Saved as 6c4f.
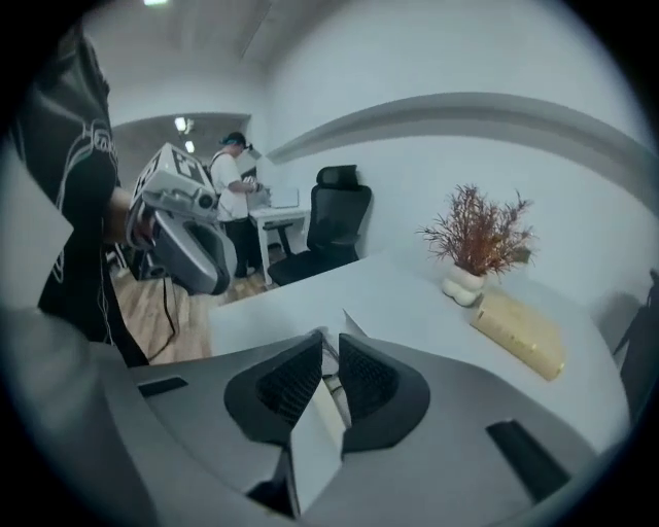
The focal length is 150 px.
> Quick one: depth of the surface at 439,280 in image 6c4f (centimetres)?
40.0 cm
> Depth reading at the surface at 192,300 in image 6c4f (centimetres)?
133.1 cm
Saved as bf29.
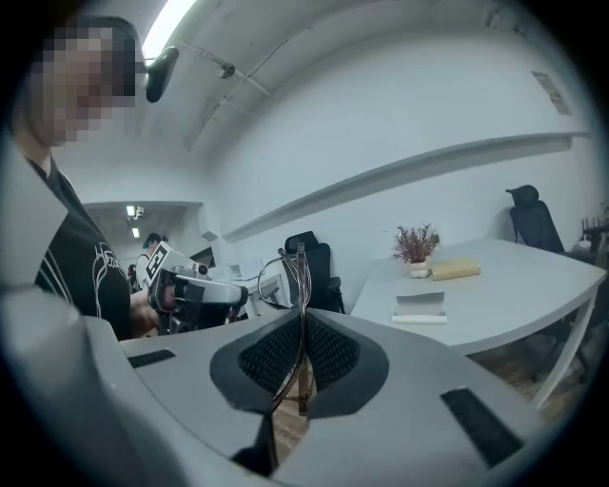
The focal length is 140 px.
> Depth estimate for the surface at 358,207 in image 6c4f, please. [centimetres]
101.9 cm
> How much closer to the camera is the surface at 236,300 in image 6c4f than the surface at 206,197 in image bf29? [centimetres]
76.8 cm
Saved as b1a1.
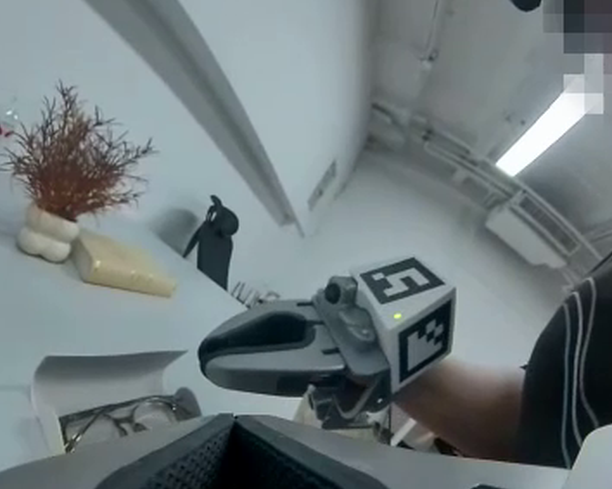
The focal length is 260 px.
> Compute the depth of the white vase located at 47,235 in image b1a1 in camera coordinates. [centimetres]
28.0 cm
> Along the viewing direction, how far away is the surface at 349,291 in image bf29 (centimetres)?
134.0 cm
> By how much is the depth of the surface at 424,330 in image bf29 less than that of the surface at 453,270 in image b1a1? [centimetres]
289.8 cm
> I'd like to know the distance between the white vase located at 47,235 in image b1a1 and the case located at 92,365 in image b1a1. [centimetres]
28.1 cm
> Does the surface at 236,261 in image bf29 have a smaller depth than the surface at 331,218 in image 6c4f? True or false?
false
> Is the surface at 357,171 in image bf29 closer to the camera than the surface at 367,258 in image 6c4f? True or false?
false
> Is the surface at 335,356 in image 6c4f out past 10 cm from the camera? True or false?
true
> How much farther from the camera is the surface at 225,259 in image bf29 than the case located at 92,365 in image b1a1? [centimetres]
205.7 cm
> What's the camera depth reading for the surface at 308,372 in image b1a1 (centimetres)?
16.8 cm
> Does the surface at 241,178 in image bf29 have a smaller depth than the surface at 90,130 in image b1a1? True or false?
false
